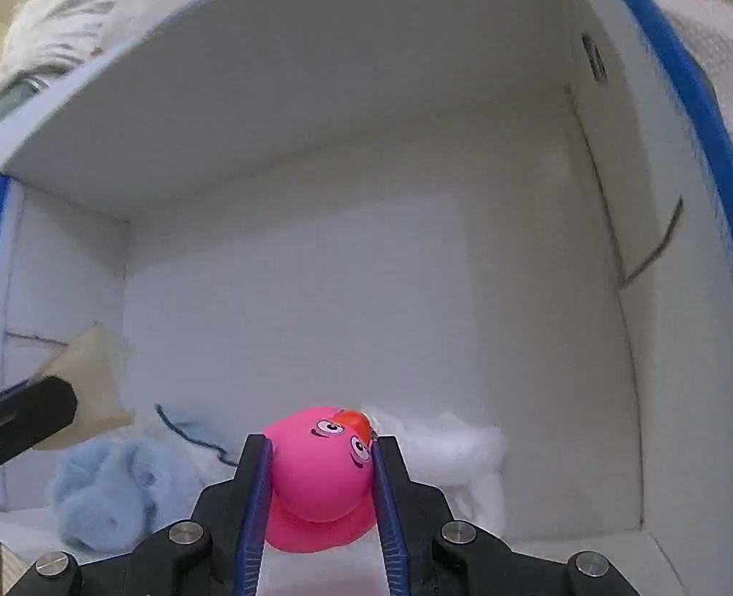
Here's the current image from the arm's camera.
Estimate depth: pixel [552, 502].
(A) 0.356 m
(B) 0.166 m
(B)
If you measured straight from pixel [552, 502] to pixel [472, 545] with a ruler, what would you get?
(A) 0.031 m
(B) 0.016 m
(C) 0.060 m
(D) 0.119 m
(D)
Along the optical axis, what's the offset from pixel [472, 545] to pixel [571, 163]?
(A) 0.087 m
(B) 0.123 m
(B)
